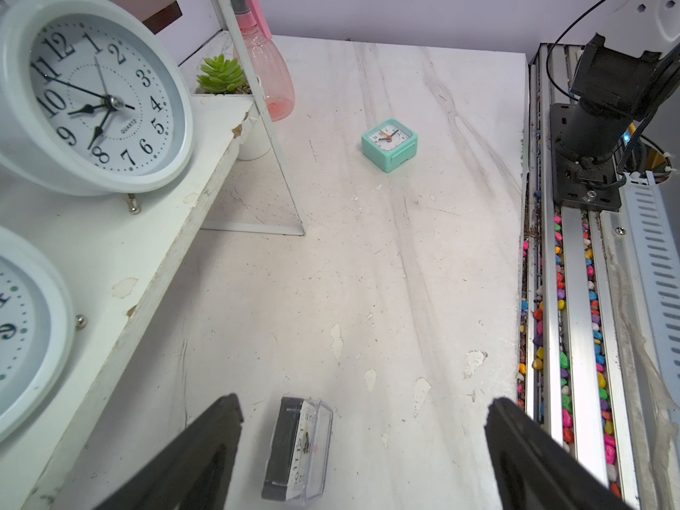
Tell me the width of the mint green square alarm clock in the real world.
Answer:
7.0cm.
What depth would a depth sensor at the camera report for the mint green square alarm clock?
Answer:
40.9cm.
